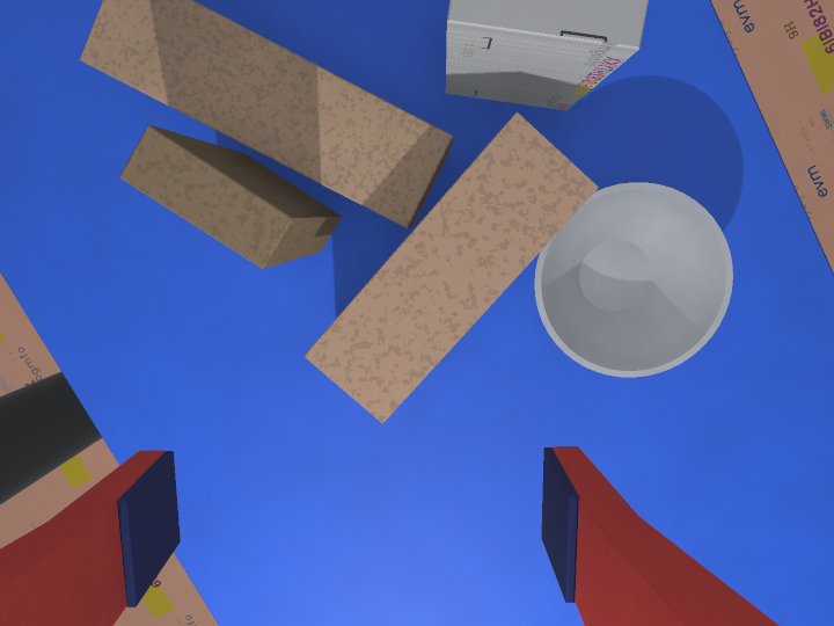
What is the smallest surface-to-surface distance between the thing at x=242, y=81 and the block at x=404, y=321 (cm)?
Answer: approx. 0.4 cm
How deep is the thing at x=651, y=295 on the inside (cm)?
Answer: approx. 4.4 cm
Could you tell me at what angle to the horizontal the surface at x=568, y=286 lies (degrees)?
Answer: approx. 47°
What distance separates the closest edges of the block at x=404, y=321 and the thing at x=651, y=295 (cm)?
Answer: approx. 0.4 cm
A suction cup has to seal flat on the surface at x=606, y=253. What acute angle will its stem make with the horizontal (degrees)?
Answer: approx. 90°
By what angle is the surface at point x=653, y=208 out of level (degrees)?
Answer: approx. 54°
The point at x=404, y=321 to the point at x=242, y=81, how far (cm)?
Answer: approx. 17.4 cm
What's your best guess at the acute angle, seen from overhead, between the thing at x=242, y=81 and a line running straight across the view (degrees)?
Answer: approx. 27°
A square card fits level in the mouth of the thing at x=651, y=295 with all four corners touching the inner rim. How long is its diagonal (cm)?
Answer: approx. 12.0 cm
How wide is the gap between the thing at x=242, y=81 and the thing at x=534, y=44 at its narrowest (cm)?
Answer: approx. 3.2 cm
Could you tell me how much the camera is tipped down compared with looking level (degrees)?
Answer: approx. 81°
